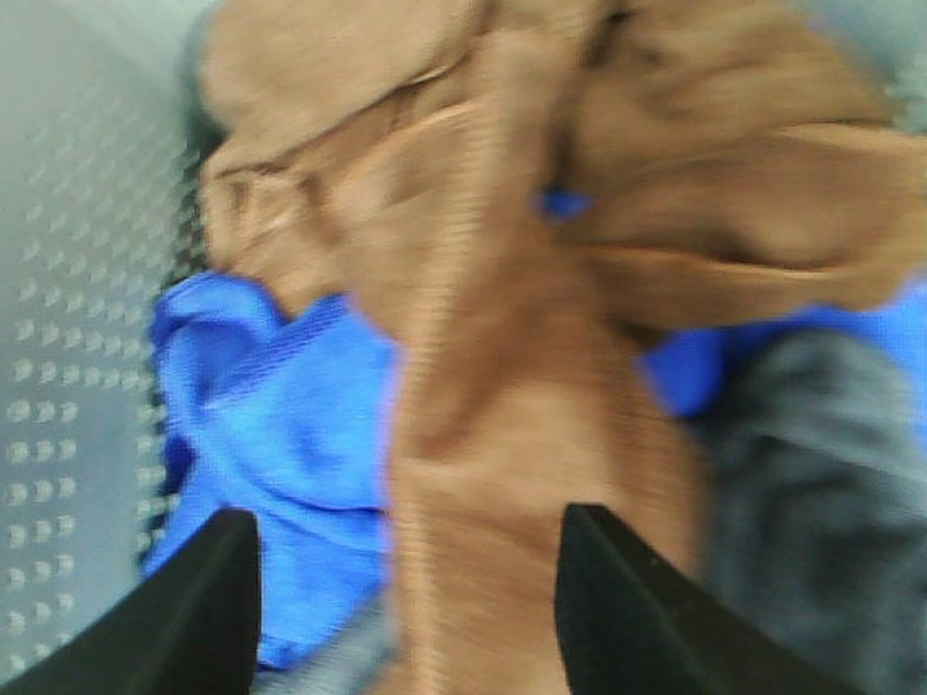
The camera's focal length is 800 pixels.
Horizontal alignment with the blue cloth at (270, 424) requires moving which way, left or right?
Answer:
With the gripper as reference, the blue cloth at (270, 424) sits to the left.
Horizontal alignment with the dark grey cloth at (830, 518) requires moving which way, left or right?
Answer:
With the gripper as reference, the dark grey cloth at (830, 518) sits to the right.
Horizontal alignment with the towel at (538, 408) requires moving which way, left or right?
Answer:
With the gripper as reference, the towel at (538, 408) sits to the right.
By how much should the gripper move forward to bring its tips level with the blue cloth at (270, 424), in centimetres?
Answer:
Along the tool axis, the blue cloth at (270, 424) sits beyond the tool tip by 12.0 centimetres.
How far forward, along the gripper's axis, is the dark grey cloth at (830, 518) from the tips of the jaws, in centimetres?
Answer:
Measured along the approach axis, the fingertips are short of the dark grey cloth at (830, 518) by 9.2 centimetres.
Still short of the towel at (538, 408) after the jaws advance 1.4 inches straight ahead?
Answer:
Yep
